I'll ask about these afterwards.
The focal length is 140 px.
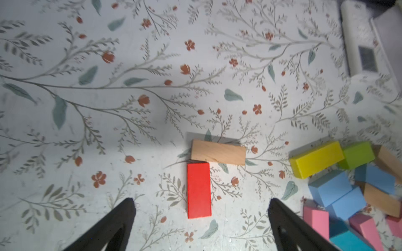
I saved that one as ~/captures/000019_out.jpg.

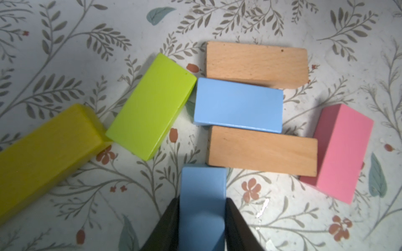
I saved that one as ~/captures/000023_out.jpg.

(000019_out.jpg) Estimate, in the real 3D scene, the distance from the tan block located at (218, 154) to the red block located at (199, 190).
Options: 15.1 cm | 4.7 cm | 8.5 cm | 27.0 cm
4.7 cm

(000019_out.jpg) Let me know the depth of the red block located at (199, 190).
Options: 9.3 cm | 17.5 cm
17.5 cm

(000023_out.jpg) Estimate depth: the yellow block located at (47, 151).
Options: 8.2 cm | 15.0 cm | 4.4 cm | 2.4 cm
8.2 cm

